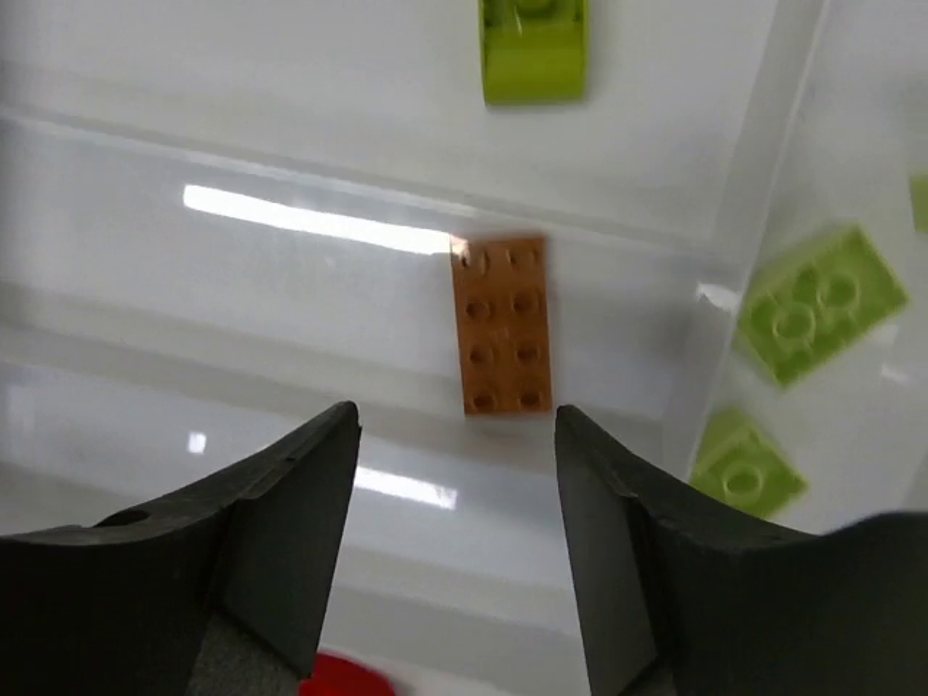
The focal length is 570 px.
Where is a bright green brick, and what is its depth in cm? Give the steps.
Location: (833, 289)
Opposite edges: (747, 348), (879, 256)
Apparent size = √((879 - 747)² + (348 - 256)²) = 161 px
True size ≈ 5.0 cm
Distance from the camera = focal length × true size / apparent size = 570 × 5.0 / 161 = 17.7 cm
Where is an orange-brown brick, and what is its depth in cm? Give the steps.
Location: (500, 297)
Opposite edges: (497, 240), (505, 413)
Apparent size = √((505 - 497)² + (413 - 240)²) = 173 px
True size ≈ 6.0 cm
Distance from the camera = focal length × true size / apparent size = 570 × 6.0 / 173 = 19.8 cm
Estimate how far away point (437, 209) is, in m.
0.199
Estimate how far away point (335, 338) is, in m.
0.212
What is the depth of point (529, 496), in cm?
22.0
